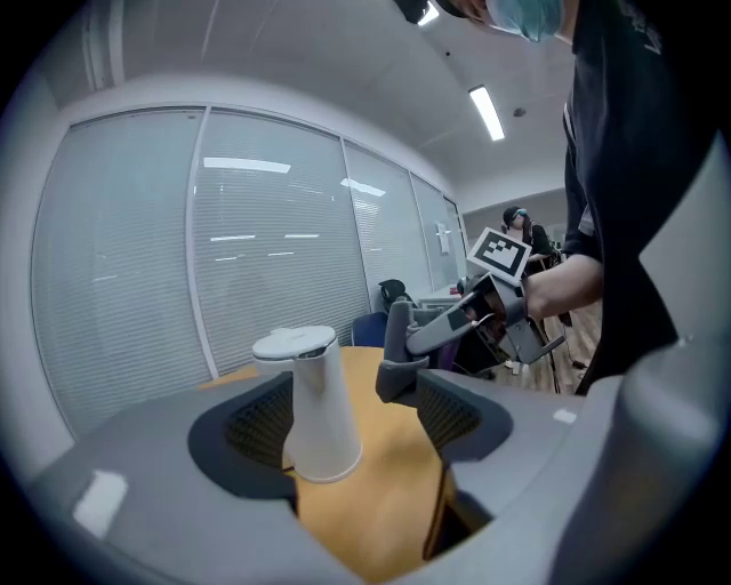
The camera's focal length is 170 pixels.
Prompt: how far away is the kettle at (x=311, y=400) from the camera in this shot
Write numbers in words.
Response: Two hundred two millimetres

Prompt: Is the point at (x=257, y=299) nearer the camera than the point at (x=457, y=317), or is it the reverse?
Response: The point at (x=457, y=317)

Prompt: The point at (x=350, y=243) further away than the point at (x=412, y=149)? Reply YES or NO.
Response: NO

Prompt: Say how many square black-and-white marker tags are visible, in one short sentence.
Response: There is one black-and-white marker tag visible.

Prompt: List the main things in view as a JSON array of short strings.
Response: ["white jug with a lid", "wooden-coloured table", "gripper jaws", "hand-held grey device with a black-and-white marker", "person in dark clothes and a face mask", "glass partition with blinds", "ceiling lights", "chair", "person in the background"]

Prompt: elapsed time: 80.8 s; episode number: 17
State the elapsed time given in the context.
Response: 80.8 s

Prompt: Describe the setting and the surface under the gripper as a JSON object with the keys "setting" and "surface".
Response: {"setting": "indoor office-like room with glass partitions", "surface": "light wood-coloured tabletop"}

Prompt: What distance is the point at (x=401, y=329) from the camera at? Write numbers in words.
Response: One hundred ninety-five millimetres

